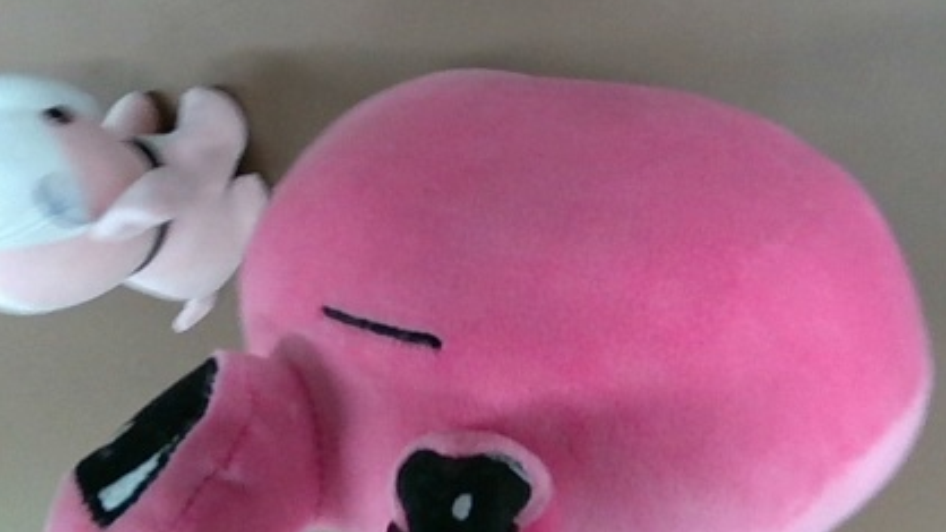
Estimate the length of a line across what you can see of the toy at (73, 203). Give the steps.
Actual size: about 10.3 cm
Opposite edges: (72, 305), (76, 90)
Size in the image = sqrt((76 - 72)^2 + (305 - 90)^2) = 215 px
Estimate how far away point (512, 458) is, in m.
0.144
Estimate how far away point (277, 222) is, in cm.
18.9
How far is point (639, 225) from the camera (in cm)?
16.6
